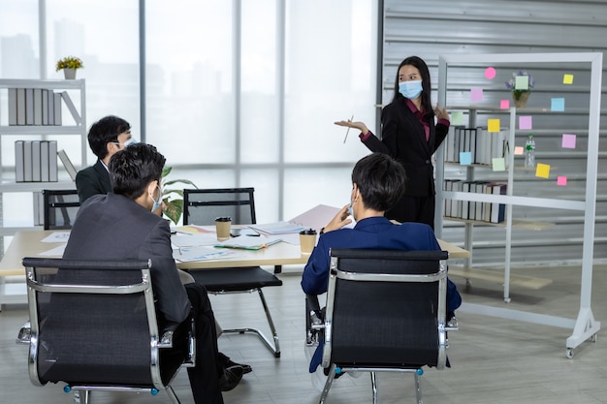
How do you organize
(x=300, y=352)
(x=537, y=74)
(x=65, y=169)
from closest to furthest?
(x=300, y=352) < (x=65, y=169) < (x=537, y=74)

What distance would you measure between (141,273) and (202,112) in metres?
3.99

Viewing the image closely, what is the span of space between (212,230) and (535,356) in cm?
198

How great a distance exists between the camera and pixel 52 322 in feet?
8.21

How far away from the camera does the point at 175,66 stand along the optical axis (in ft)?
20.3

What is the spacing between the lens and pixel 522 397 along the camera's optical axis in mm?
3760

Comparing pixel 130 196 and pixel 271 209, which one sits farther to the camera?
pixel 271 209

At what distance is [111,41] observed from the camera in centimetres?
602

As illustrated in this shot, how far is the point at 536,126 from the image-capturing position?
698 centimetres

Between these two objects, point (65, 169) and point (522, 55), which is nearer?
point (522, 55)

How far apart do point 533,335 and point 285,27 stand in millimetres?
3156

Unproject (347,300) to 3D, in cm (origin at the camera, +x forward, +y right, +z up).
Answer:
(267, 15, -34)

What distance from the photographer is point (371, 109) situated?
664cm

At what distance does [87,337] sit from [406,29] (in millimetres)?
4773

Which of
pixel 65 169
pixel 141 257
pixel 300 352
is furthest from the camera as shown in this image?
pixel 65 169

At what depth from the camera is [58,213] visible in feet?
13.9

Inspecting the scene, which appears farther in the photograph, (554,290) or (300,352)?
(554,290)

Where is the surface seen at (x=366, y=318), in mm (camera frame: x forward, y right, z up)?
(2684, 216, -402)

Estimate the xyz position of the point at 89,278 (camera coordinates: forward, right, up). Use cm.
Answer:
(242, -67, -24)

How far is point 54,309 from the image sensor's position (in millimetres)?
2484

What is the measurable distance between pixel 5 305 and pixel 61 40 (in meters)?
2.05

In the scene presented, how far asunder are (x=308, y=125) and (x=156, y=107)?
126 cm

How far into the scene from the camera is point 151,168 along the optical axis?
2.80 meters
